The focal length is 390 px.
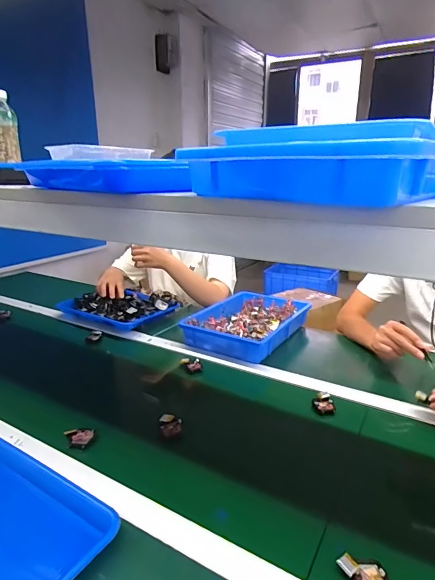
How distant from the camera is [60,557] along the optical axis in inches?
17.48

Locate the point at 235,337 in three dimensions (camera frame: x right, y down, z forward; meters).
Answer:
(0.045, 0.119, 0.956)

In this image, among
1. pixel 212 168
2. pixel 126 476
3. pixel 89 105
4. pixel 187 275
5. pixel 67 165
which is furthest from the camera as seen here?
pixel 89 105

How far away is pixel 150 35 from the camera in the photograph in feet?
8.047

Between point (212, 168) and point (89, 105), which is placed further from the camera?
point (89, 105)

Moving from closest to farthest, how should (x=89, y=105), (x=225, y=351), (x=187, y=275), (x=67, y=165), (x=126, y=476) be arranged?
(x=67, y=165) < (x=126, y=476) < (x=225, y=351) < (x=187, y=275) < (x=89, y=105)

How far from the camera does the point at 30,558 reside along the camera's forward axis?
0.442 m

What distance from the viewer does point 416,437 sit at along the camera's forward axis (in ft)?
2.376

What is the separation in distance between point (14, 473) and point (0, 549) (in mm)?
140

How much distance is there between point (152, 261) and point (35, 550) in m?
0.770

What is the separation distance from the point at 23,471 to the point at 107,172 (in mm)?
473

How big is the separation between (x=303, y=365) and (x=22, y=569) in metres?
0.807

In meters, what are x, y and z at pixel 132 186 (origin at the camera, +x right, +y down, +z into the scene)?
(-0.087, -0.106, 0.395)

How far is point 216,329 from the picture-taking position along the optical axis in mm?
1007

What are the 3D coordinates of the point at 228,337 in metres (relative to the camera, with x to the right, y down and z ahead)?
(0.027, 0.120, 0.974)

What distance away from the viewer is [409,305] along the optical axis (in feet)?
3.481

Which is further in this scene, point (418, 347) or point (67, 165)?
point (418, 347)

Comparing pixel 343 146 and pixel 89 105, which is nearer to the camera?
pixel 343 146

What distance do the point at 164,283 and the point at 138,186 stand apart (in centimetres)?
101.8

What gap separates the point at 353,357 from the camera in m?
0.917

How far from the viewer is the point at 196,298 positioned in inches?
47.36

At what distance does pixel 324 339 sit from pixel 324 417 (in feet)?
1.388

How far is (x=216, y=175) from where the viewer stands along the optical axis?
0.347 m
